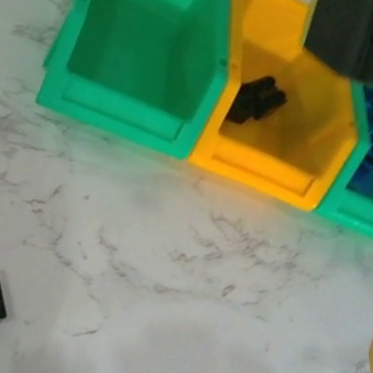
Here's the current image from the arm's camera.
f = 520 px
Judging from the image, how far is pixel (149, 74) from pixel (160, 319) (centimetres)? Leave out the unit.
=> 20.7
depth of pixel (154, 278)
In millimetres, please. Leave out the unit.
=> 371
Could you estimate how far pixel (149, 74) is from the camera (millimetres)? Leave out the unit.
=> 447
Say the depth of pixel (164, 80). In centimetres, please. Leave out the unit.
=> 45.3
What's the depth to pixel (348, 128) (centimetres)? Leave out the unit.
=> 43.1
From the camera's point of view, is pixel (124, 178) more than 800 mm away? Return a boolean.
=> false
